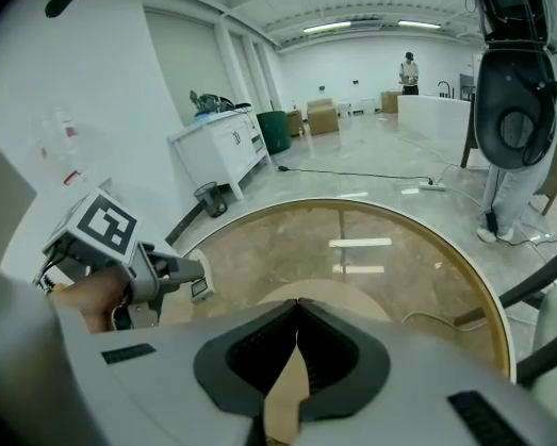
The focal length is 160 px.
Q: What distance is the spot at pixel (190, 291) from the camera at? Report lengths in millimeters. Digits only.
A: 254
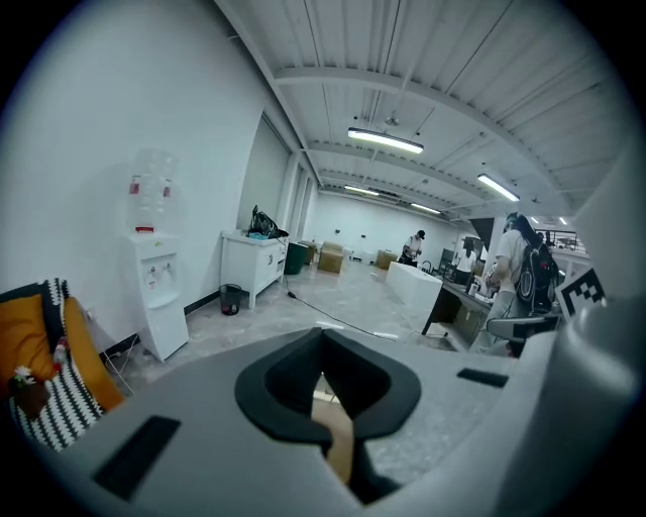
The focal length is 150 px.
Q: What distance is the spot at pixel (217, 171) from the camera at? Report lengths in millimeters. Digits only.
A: 1187
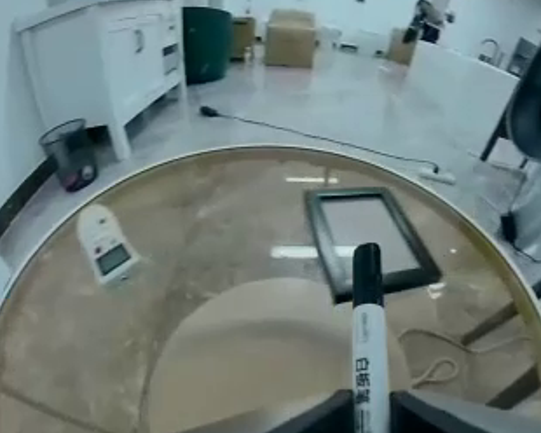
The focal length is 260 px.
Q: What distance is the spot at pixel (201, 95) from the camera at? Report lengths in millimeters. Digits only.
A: 2207
